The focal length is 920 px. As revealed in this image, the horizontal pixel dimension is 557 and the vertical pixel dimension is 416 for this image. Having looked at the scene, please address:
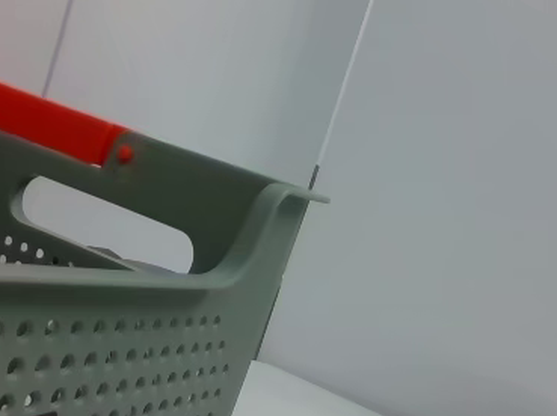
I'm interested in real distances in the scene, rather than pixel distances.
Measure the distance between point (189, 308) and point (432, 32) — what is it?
0.635 m

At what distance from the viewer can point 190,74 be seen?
2.277 ft

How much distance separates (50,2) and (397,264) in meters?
0.449

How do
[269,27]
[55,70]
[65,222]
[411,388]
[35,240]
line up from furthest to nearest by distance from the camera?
[411,388], [269,27], [65,222], [55,70], [35,240]

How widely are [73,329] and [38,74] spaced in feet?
1.122

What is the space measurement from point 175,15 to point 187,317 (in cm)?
39.4

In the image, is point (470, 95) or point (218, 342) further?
point (470, 95)

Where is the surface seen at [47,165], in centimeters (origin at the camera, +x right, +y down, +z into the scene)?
(-11.6, -2.1, 46.4)

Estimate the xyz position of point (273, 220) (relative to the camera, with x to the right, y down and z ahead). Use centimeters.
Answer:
(-0.2, 0.5, 32.4)

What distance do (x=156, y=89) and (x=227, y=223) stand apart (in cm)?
27.8

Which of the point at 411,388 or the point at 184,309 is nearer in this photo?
the point at 184,309

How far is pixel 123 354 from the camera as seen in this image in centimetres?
27.8

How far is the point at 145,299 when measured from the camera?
27.8cm

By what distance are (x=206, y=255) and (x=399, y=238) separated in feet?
1.617

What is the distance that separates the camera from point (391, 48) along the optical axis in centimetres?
89.6

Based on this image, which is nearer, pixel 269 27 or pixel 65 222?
pixel 65 222

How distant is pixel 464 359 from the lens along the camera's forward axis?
2.799 feet

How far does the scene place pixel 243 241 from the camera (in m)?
0.319

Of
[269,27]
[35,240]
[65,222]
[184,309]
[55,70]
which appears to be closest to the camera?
[184,309]

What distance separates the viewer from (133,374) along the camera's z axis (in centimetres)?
28.8

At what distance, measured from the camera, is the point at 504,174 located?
0.848m

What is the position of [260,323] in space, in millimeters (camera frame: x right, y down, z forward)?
(-7, 46, 363)

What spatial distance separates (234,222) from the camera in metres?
0.406
